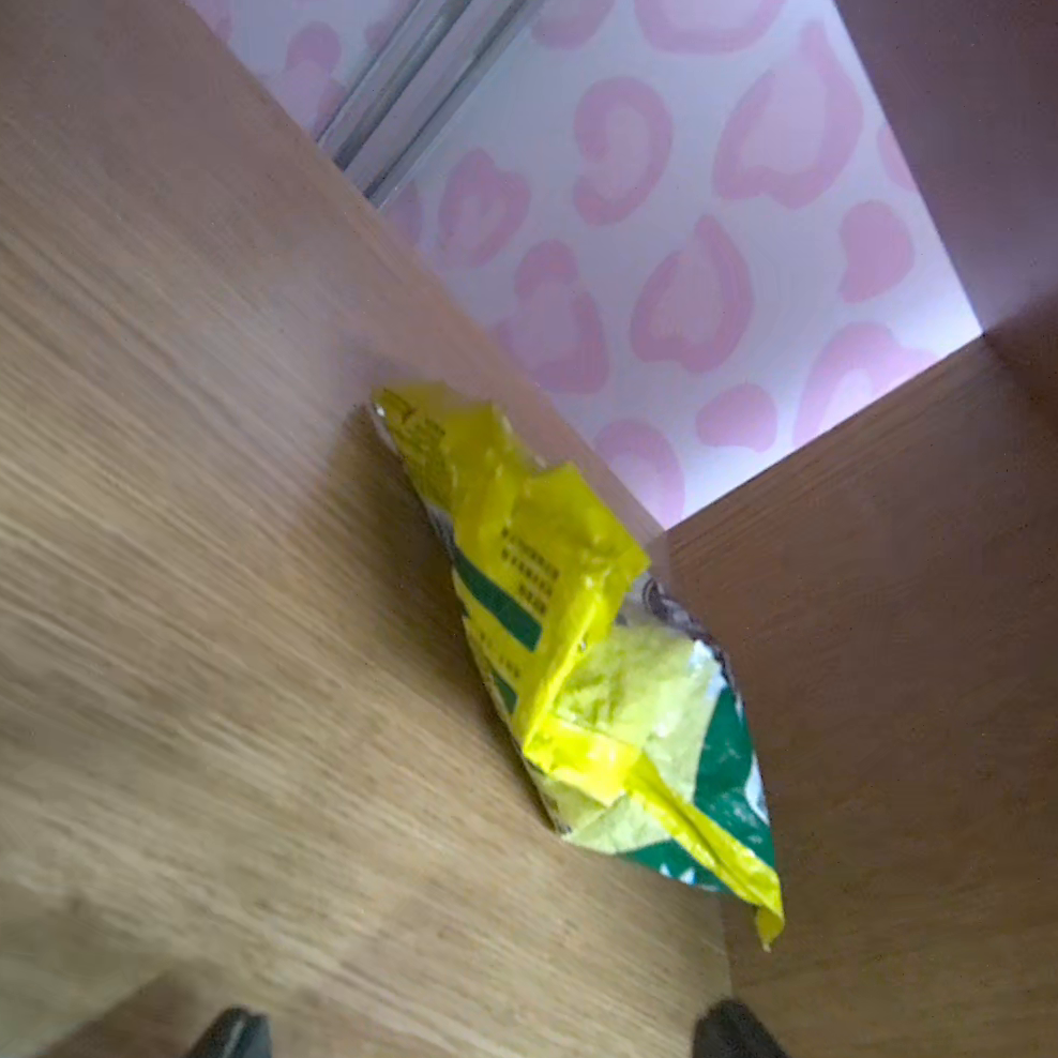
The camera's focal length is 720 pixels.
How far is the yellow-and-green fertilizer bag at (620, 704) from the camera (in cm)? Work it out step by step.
Actual size ≈ 12.5 cm
Edge pixels: (465, 400), (714, 888)
Size in pixels = √((714 - 465)² + (888 - 400)²) = 548 px
Depth = focal length · actual size / size in pixels = 720 · 12.5 / 548 = 16.4 cm
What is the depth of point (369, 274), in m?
0.240
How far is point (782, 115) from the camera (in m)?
0.321
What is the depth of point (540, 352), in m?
0.401
